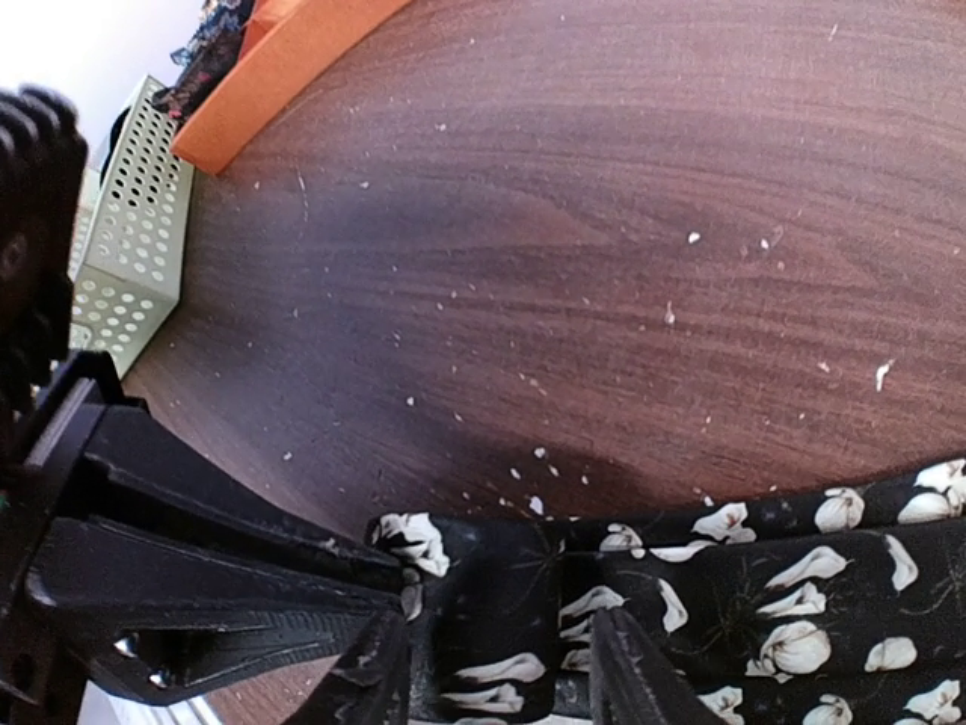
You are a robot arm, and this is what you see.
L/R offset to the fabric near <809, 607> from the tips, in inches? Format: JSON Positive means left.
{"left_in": -2.8}
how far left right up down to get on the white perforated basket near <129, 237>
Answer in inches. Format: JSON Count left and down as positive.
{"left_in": 10.1, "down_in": -2.0}
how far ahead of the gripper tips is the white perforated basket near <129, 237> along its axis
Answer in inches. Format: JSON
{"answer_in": 9.4}
